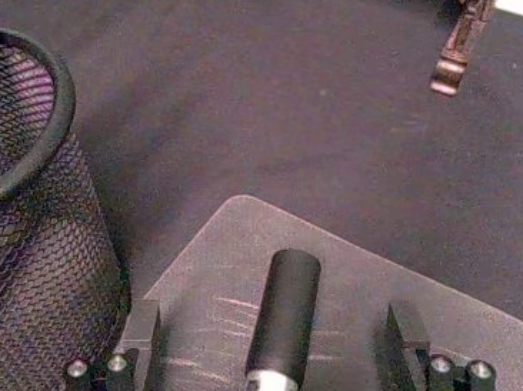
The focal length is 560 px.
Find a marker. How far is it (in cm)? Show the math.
Location: (285, 311)
Edges: (252, 339), (309, 349)
Apparent span = √((309 − 252)² + (349 − 339)²) = 58 px
Physical span ≈ 1.9 cm
Distance from the camera = focal length × physical span ÷ apparent span = 560 × 1.9 ÷ 58 = 18.3 cm
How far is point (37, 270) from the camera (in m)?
0.15
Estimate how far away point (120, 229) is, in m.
0.24
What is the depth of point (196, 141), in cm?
27.2
